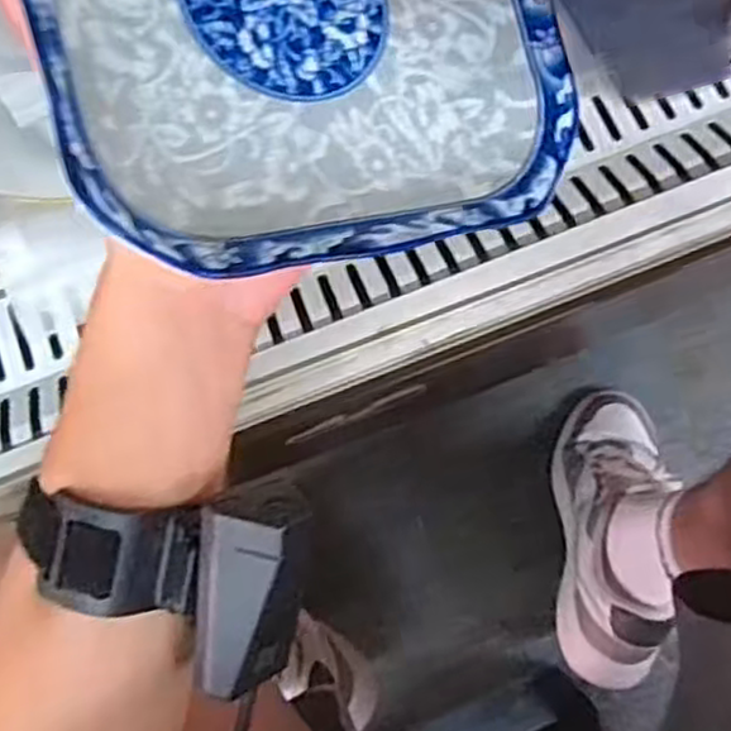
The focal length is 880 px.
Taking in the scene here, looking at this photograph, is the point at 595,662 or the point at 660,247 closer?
the point at 660,247

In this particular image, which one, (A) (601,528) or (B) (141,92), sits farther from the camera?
(A) (601,528)

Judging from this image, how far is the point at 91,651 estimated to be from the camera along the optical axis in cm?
29.9

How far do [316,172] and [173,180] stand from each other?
47 mm

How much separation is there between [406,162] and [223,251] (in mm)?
83

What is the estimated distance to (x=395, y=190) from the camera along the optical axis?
280 mm

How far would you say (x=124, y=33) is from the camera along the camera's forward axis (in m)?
0.245

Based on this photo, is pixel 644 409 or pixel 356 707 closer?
pixel 356 707

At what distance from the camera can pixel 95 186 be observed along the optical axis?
21.9 centimetres

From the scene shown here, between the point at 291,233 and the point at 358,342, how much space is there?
179 millimetres

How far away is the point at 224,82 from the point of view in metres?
0.262

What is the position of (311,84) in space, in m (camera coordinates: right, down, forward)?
(-0.017, -0.091, 0.277)

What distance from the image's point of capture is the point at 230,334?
301 mm

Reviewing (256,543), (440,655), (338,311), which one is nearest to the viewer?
(256,543)

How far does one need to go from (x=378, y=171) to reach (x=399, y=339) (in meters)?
0.156

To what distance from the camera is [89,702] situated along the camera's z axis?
11.87 inches

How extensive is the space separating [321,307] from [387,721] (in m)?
0.531

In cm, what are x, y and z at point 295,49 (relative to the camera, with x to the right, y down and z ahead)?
(-2.3, -10.1, 27.5)

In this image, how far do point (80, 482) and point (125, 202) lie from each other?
0.351 feet

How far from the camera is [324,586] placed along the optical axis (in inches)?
33.08

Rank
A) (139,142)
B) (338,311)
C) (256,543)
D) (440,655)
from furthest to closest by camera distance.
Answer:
(440,655) > (338,311) > (256,543) > (139,142)

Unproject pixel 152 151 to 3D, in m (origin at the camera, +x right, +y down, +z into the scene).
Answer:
(-0.060, -0.061, 0.245)

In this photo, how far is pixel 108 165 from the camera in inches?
9.10
